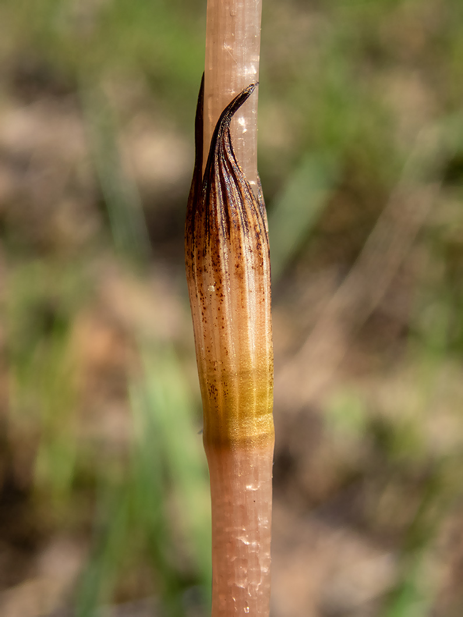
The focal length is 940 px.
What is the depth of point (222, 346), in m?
0.055
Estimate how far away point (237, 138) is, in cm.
5.6
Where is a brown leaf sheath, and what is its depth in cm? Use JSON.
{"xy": [229, 291], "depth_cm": 5.5}
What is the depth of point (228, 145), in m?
0.055
